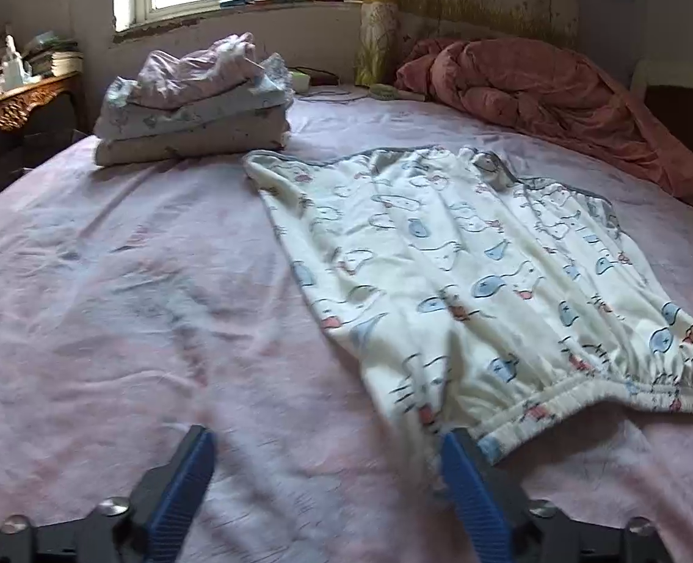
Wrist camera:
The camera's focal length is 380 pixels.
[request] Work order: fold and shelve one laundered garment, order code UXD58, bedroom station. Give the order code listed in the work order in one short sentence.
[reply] The order code is UXD58.
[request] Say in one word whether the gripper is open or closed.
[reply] Open
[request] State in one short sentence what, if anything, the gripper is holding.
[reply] The gripper is not holding anything.
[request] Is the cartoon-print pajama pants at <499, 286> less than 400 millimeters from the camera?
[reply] Yep
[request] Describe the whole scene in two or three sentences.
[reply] A white garment printed with blue and red cartoon figures is spread out on a bed with a pinkish-purple sheet. Behind it are a stack of folded fabric on the left and a bunched-up reddish-pink blanket on the right. Part of a window and a wooden piece of furniture with items on top can be seen in the background.
